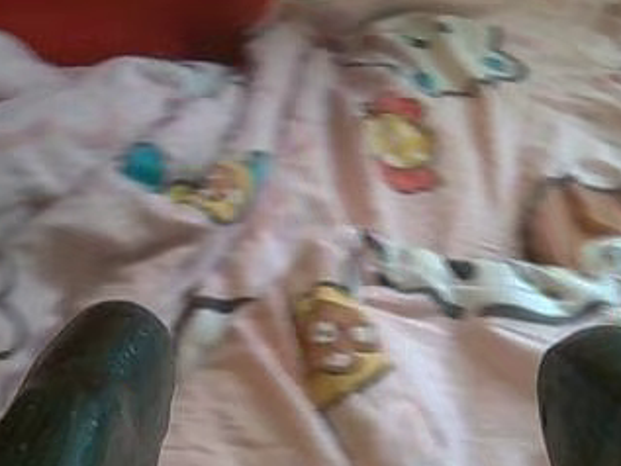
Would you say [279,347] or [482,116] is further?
[482,116]

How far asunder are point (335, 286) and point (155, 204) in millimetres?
113

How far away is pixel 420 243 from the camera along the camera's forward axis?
1.832 ft

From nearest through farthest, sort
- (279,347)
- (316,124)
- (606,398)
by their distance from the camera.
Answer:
(606,398) < (279,347) < (316,124)

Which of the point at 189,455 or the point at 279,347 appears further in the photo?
the point at 279,347

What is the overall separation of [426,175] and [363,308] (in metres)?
0.236

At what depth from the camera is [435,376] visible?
42.9 centimetres

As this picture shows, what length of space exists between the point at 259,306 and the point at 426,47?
459 mm

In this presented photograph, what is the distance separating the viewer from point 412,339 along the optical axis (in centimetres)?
44.4

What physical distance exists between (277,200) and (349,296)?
0.126 metres

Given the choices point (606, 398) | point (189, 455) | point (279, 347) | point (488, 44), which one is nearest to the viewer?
point (606, 398)

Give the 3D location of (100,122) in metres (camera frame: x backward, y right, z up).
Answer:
(-0.491, -0.129, 0.067)

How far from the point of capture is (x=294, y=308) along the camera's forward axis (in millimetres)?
413

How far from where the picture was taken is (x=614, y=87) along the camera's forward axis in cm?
79.4

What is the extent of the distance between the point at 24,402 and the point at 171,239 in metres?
0.381

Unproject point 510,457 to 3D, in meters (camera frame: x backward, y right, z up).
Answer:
(-0.384, 0.099, -0.111)

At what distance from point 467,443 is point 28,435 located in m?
0.353

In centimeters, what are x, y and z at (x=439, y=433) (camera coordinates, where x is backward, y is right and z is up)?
(-36.8, 6.1, -9.5)

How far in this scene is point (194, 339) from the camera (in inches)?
16.61

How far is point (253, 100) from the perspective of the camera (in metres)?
0.609

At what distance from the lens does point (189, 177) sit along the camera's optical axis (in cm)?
49.1

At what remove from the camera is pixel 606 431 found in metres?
0.083
